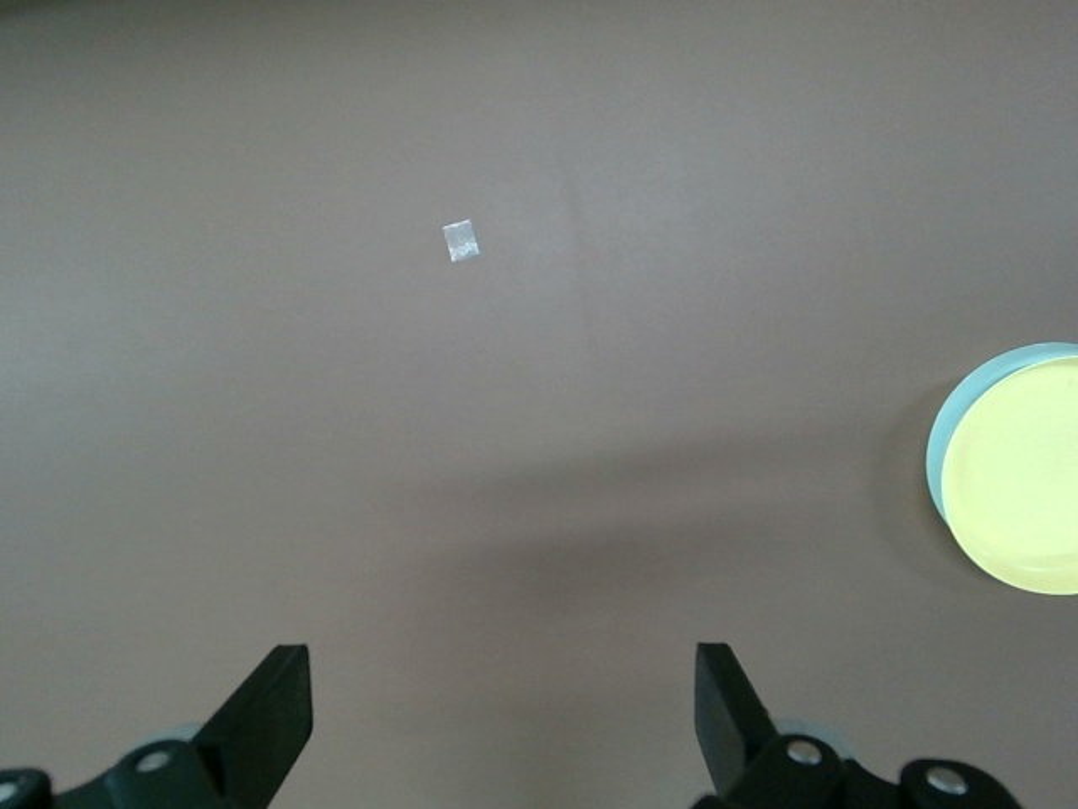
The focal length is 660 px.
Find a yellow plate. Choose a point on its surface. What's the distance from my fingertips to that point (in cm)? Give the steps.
Where the fingertips would meet: at (503, 658), depth: about 16.4 cm
Yellow plate: at (1013, 450), depth: about 50.5 cm
Forward = object depth - fingertip depth = 50.5 - 16.4 = 34.1 cm
Right of the fingertips: about 37.6 cm
Down from the fingertips: about -3.2 cm
Distance = sqrt(forward^2 + right^2 + down^2) = sqrt(34.1^2 + 37.6^2 + (-3.2)^2) = 50.9 cm
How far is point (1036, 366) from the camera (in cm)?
48.8
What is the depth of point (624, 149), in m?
0.51
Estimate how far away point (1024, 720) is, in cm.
54.8
